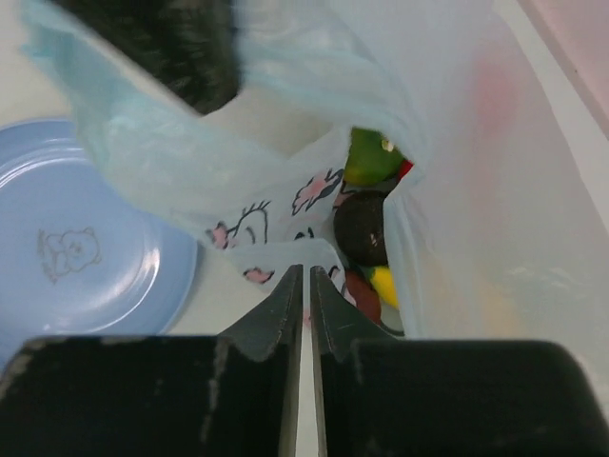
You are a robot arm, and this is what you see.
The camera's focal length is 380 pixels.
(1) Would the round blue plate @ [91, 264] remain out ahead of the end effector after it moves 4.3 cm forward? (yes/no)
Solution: Yes.
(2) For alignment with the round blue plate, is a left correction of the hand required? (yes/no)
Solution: Yes.
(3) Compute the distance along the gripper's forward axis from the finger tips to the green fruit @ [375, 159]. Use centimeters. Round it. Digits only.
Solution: 16
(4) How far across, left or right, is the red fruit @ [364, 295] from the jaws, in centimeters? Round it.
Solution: 5 to the right
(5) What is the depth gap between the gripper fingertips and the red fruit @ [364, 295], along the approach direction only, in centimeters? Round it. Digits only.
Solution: 7
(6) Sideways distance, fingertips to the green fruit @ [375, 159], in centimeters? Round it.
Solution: 6 to the right
